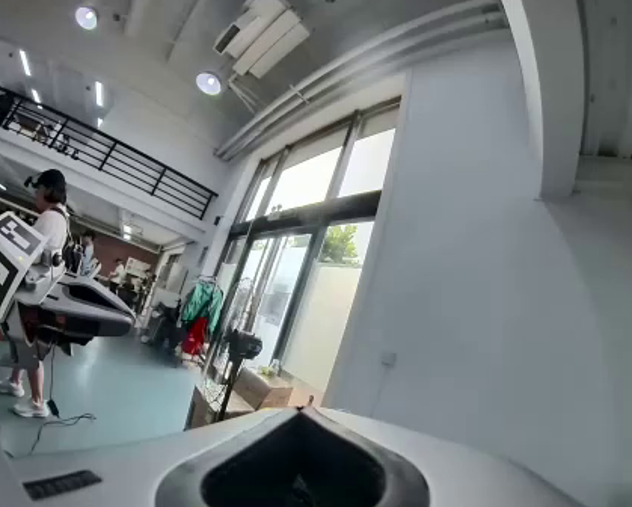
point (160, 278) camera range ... 4.59m.
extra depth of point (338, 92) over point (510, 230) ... 2.04m.
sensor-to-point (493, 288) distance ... 1.06m.
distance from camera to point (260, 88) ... 3.89m.
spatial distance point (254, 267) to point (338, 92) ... 2.91m.
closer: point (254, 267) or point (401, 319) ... Point (401, 319).
